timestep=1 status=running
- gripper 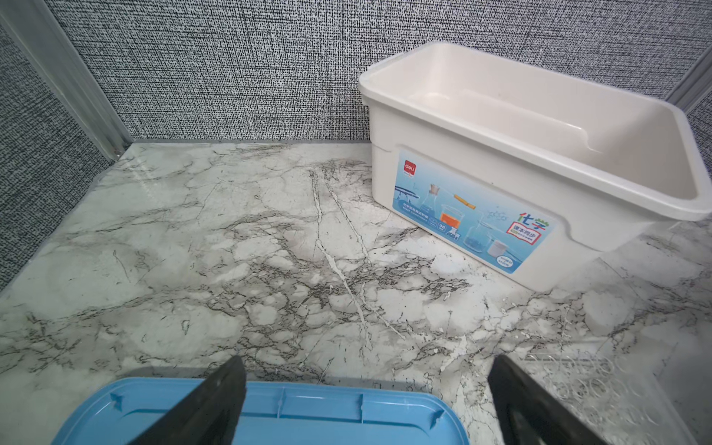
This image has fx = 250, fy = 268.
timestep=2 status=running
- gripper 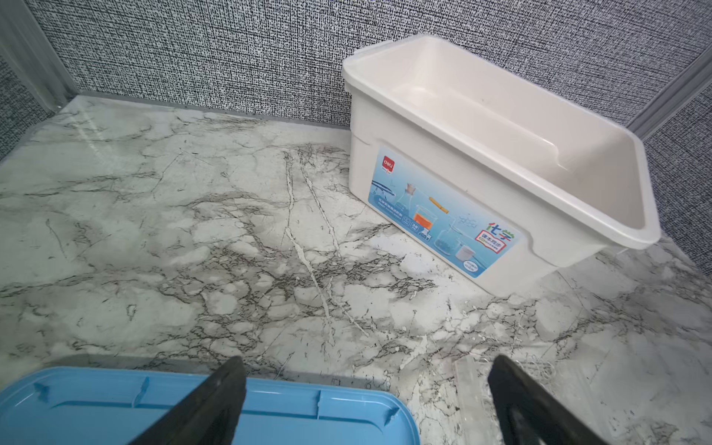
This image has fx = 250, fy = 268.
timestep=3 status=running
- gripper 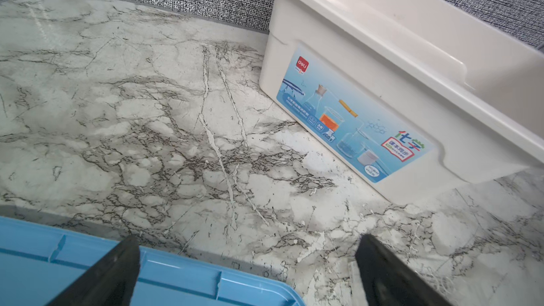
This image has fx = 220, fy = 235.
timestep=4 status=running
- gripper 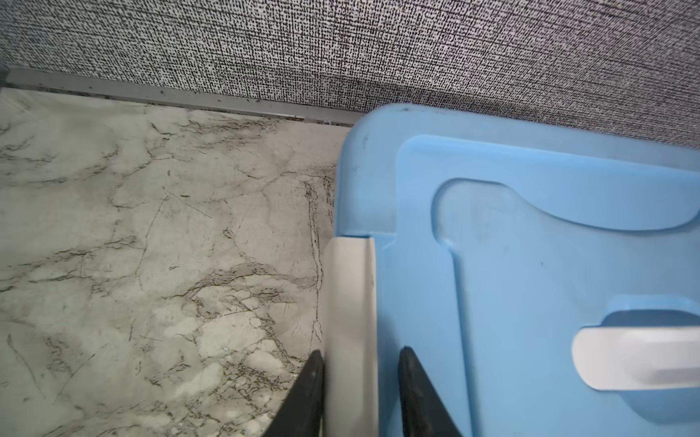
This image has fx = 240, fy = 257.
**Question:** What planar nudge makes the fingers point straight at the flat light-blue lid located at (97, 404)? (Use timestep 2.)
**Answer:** 8.5 inches left; 4.8 inches down.

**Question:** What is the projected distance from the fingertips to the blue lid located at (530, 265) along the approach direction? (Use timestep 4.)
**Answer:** About 1.6 inches.

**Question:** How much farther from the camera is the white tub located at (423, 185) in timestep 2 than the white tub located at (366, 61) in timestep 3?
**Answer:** 2.5 inches.

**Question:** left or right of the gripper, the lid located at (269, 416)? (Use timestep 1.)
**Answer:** Left.

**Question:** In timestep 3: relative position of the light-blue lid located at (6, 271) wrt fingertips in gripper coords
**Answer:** 7.8 inches left; 3.9 inches down; 2.1 inches forward.

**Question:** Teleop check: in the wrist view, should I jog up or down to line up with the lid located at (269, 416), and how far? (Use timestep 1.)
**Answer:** 6.0 inches down.

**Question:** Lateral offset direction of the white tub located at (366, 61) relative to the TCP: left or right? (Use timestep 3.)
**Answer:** Right.

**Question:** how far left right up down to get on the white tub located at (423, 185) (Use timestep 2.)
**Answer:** 2.8 inches right; 0.0 inches up.

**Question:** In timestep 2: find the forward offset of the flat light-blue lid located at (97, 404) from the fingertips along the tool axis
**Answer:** About 2.4 inches.

